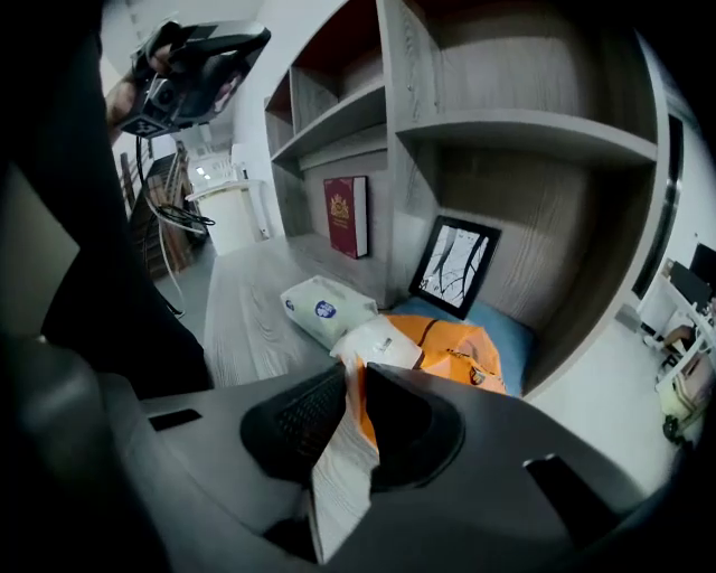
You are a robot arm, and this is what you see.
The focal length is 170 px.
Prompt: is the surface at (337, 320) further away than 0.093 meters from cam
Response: yes

